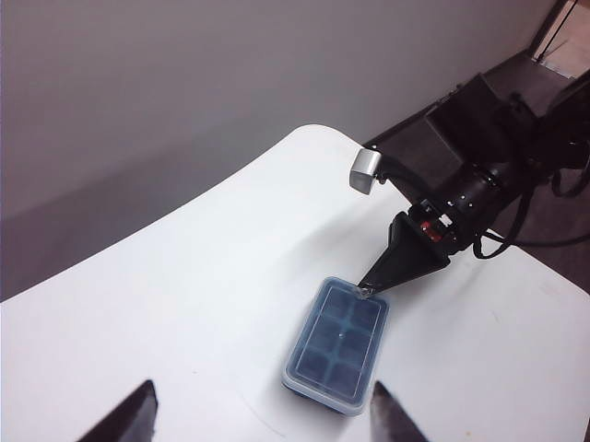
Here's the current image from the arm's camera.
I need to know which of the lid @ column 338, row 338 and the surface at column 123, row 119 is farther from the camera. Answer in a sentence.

Between the lid @ column 338, row 338 and the surface at column 123, row 119, the one lying at greater depth is the surface at column 123, row 119.

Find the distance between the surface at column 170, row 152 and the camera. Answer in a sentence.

The surface at column 170, row 152 lies at roughly 838 mm from the camera.

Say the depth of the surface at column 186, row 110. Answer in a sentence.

Seen from the camera, the surface at column 186, row 110 lies at a depth of 799 mm.

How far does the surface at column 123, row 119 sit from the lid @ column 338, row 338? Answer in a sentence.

The estimated distance from the surface at column 123, row 119 to the lid @ column 338, row 338 is 556 mm.

